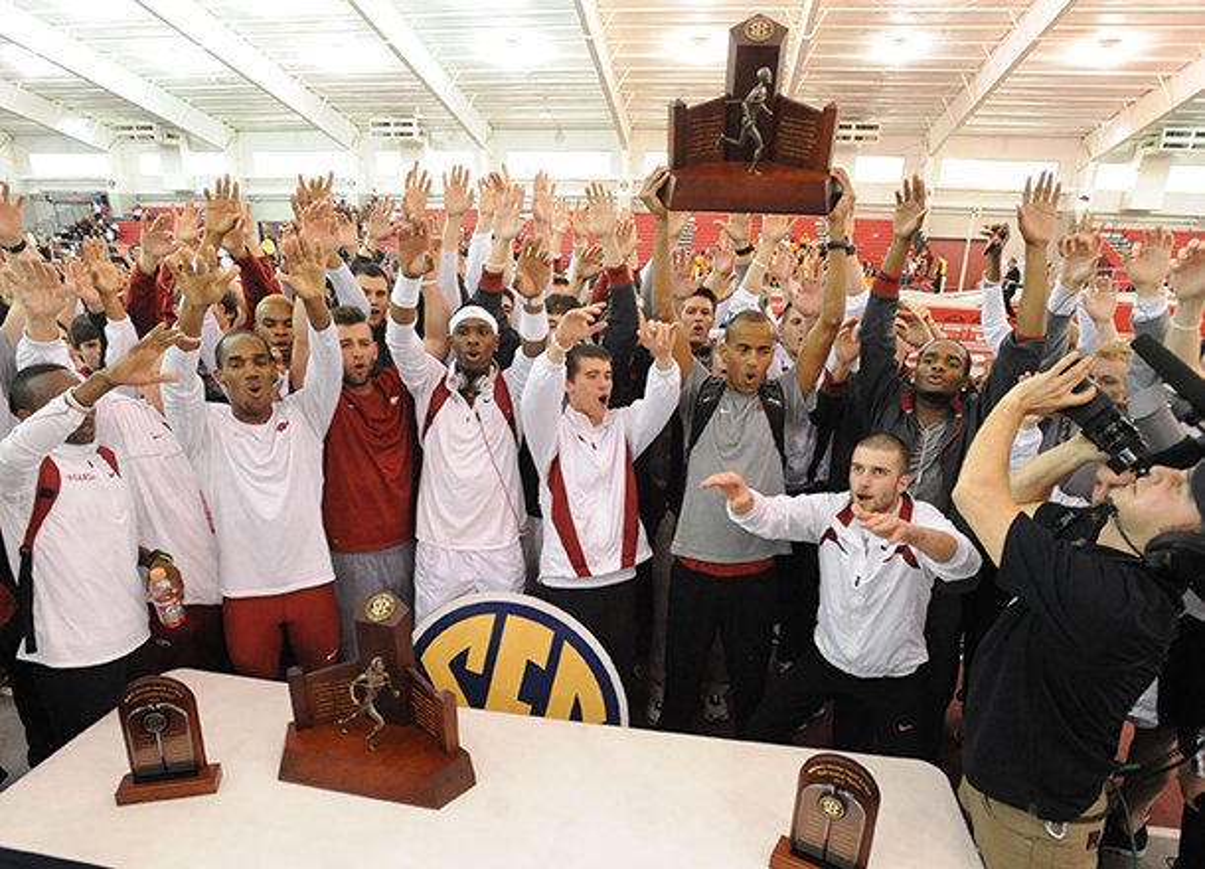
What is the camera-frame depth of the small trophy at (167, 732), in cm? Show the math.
Edges: (166, 675), (166, 800)
Actual size parallel to the image plane ~ 27.8 cm
Apparent size = 800 - 675 = 125 px
Focal length ~ 730 px
Depth = focal length * actual size / apparent size = 730 * 27.8 / 125 = 162.4 cm
